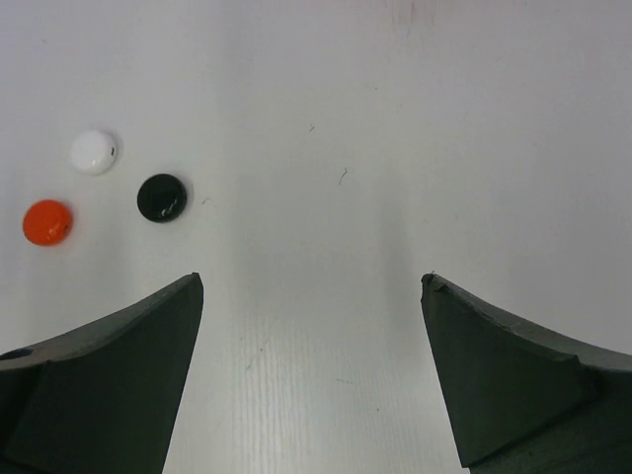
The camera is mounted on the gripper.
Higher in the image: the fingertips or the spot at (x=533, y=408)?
The fingertips

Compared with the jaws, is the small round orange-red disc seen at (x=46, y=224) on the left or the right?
Left

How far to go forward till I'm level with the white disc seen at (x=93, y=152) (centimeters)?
~23.4 cm

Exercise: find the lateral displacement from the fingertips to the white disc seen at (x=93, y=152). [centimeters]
Left 22.4 cm

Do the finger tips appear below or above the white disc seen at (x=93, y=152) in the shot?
Below

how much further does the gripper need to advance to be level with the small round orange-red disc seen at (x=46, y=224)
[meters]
~0.172 m

